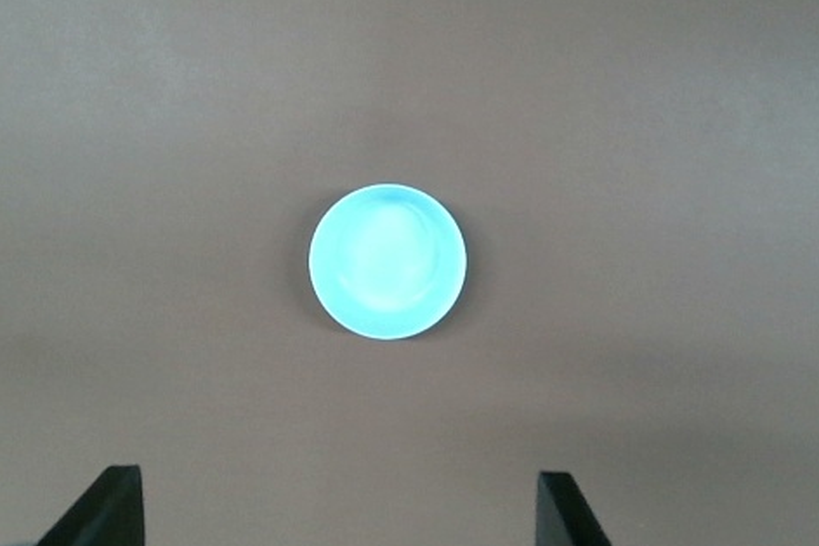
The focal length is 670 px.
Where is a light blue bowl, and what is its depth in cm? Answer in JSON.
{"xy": [387, 255], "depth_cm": 55.5}
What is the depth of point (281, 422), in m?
0.572
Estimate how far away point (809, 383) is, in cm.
55.7
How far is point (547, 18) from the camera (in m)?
0.535
